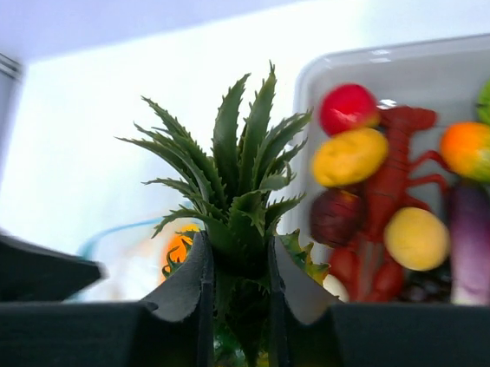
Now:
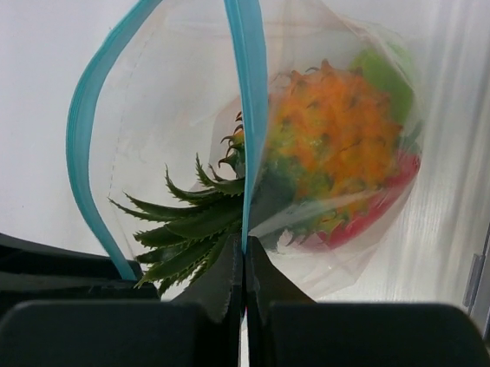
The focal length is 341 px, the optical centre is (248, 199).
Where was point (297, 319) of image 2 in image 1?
on the gripper
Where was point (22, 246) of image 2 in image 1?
moved
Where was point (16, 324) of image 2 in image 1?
on the gripper
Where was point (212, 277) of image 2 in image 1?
on the gripper
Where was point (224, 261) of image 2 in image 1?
on the gripper
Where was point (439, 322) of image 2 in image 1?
on the gripper
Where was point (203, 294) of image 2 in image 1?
on the gripper
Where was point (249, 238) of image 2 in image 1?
on the gripper
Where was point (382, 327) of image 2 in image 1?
on the gripper
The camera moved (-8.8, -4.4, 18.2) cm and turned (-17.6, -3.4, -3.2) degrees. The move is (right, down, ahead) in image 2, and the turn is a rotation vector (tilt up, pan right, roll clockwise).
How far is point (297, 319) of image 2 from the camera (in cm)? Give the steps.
In image 1: it moves with the camera, so can't triangulate
Estimated depth ≈ 3.3 cm
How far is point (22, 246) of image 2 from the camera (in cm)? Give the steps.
In image 1: it moved, so can't triangulate
Estimated depth ≈ 16.3 cm
